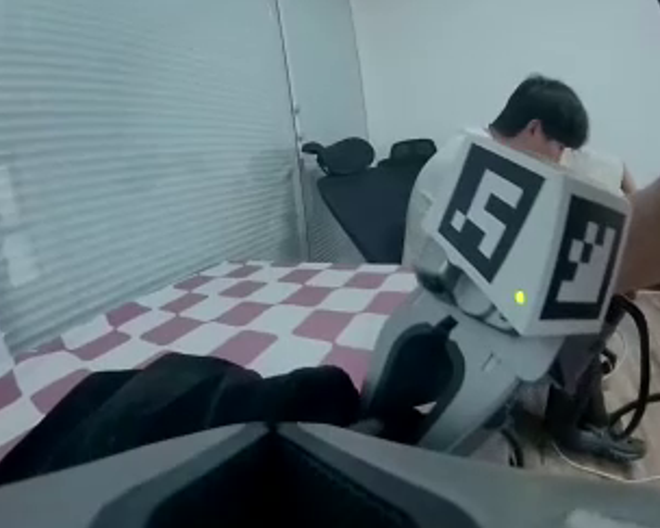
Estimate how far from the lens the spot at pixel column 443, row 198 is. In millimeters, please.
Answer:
175 mm.
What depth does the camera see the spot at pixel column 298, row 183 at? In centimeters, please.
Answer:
120.9 cm.
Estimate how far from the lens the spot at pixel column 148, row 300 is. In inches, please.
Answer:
22.0 in.
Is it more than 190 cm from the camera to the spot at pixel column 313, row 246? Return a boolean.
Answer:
False
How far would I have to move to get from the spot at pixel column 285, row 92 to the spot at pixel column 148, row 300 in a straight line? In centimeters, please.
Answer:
89.9 cm.
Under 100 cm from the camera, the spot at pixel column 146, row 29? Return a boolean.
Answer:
True
